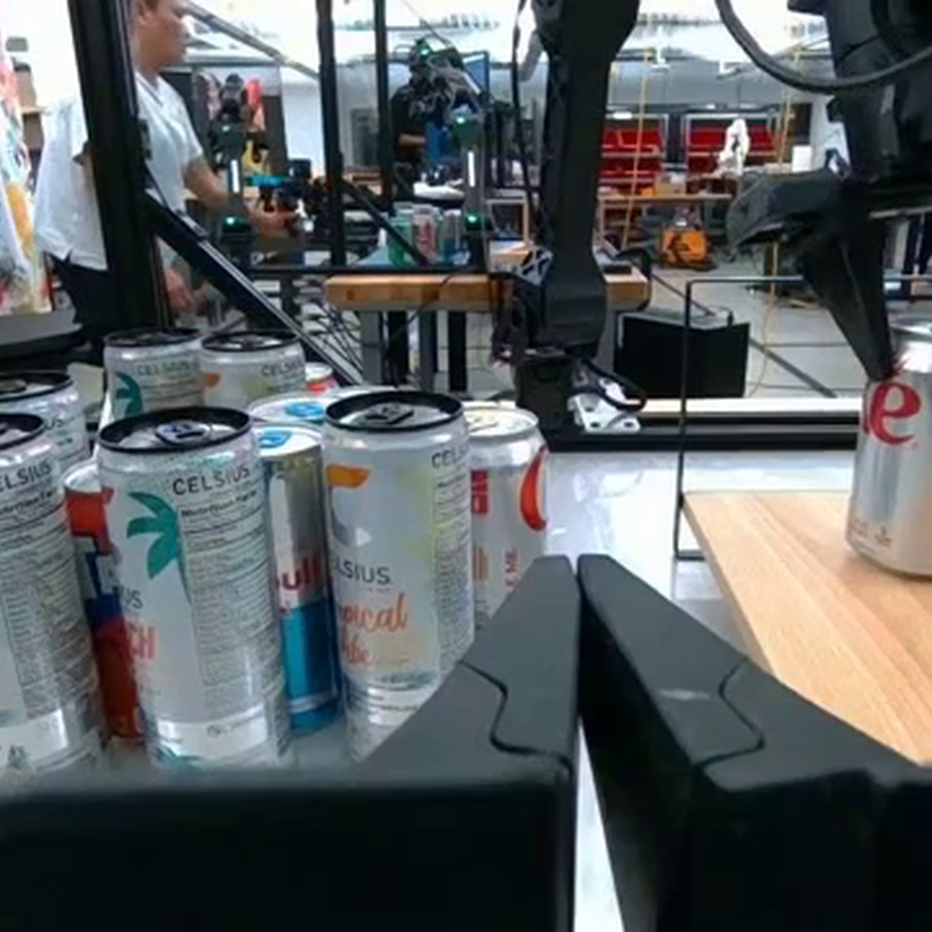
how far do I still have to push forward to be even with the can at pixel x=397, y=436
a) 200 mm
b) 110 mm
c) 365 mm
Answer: a
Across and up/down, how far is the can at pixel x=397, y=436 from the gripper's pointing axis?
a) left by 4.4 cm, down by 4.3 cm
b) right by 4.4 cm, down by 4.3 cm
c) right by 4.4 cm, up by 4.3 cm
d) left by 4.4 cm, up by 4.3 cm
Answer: a
